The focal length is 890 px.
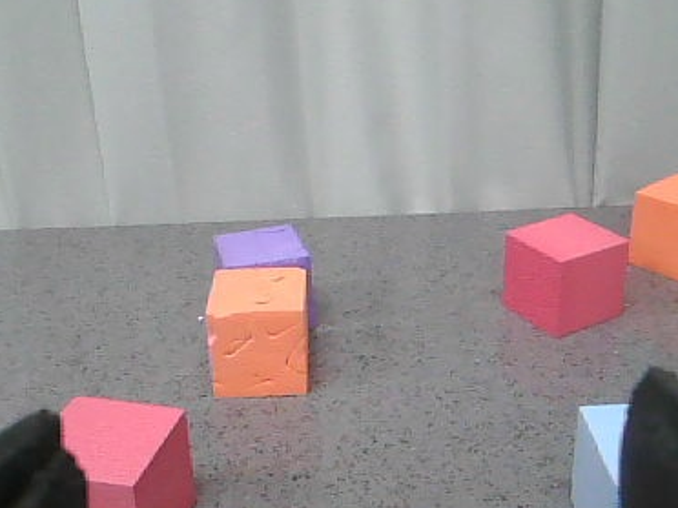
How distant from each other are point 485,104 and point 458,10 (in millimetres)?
85

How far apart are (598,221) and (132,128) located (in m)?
0.422

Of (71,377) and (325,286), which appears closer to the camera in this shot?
(71,377)

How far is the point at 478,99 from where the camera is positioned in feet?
2.577

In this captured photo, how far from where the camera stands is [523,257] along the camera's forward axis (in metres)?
0.625

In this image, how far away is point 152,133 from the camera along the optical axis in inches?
31.72

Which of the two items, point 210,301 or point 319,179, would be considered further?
point 319,179

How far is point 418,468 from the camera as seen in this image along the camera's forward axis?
0.496m

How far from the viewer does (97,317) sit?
2.228 feet

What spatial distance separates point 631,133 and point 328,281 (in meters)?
0.303

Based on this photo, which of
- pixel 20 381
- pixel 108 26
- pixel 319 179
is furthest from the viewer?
pixel 319 179

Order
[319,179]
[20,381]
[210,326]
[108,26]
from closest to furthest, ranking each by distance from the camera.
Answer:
[210,326] < [20,381] < [108,26] < [319,179]

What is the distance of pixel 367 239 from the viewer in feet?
2.574

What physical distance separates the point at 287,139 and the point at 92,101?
0.171 metres

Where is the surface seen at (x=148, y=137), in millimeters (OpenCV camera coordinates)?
(-169, -103, 807)

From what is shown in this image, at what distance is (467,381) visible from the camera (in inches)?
22.55

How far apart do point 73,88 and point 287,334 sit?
36.5cm

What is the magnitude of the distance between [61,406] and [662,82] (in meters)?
0.550

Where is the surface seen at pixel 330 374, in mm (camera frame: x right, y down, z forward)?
(-5, 80, 591)

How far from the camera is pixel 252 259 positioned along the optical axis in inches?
24.12

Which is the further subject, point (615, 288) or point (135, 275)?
point (135, 275)

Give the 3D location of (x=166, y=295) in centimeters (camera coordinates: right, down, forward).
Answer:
(-13.5, 3.3, 70.7)

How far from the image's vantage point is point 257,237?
2.123ft
